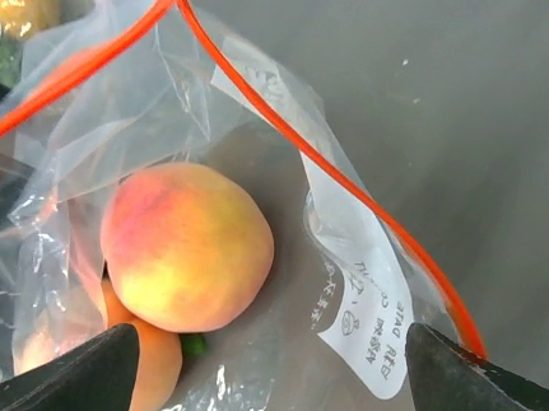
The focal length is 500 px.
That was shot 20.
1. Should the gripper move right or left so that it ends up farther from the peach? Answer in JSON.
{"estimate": "right"}
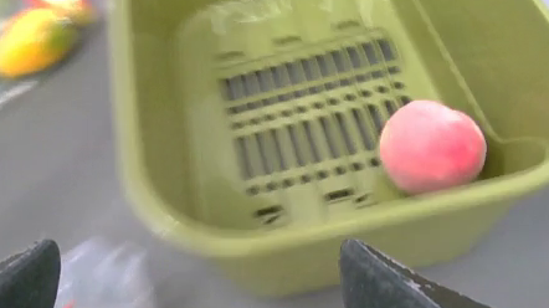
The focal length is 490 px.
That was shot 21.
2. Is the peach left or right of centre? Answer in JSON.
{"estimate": "right"}
